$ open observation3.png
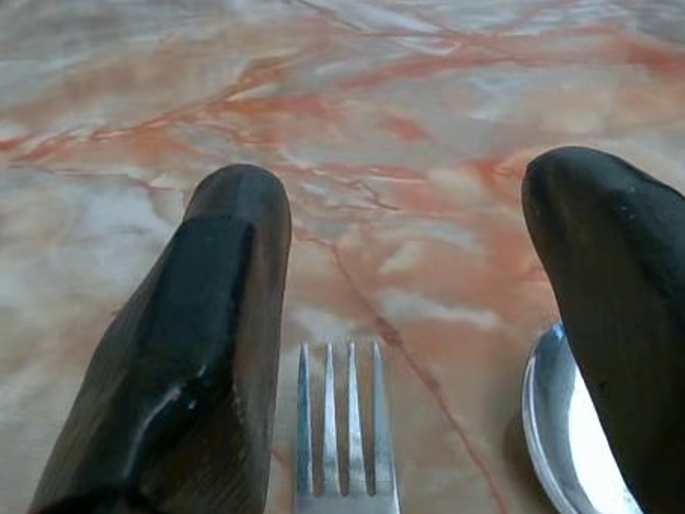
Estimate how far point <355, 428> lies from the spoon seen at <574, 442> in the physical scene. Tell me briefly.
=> Close to 0.051 meters.
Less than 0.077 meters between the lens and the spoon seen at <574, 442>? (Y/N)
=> N.
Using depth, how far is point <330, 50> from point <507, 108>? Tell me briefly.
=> Around 0.116 meters.
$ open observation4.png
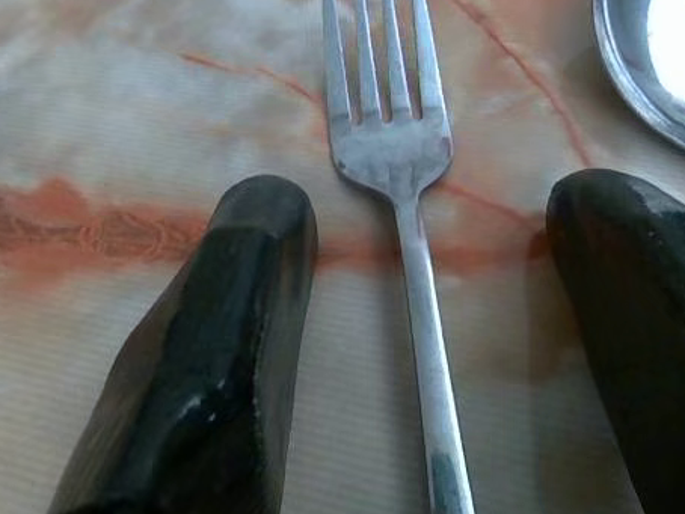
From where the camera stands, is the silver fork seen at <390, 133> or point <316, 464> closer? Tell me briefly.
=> That would be point <316, 464>.
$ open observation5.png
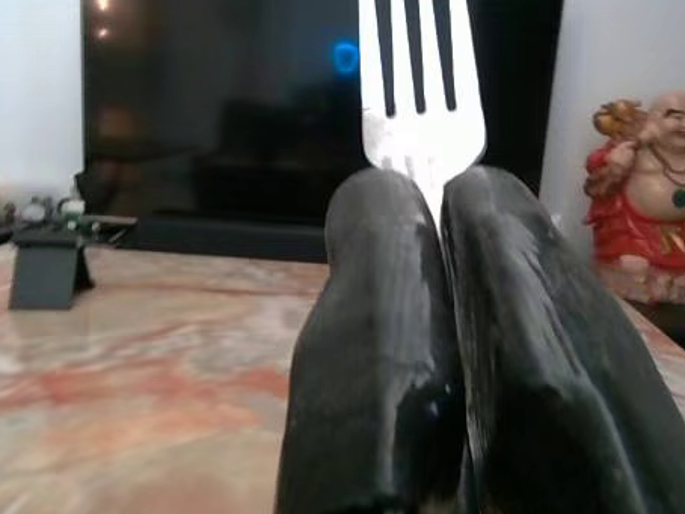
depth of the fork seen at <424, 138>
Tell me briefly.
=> I'd say 0.115 meters.
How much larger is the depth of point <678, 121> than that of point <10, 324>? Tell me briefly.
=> by 0.656 meters
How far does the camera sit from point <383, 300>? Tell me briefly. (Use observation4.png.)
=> About 0.099 meters from the camera.
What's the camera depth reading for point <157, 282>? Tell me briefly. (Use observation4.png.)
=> Looks like 0.103 meters.
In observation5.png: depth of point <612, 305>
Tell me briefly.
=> Estimated at 0.071 meters.
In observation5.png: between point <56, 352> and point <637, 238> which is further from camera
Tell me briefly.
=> Point <637, 238> is further away.
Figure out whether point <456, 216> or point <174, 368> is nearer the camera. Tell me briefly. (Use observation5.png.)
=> The nearer one is point <456, 216>.
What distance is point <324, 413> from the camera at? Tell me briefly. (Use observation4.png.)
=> Around 0.090 meters.
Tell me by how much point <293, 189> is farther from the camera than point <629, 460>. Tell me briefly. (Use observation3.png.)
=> Looks like 0.160 meters.
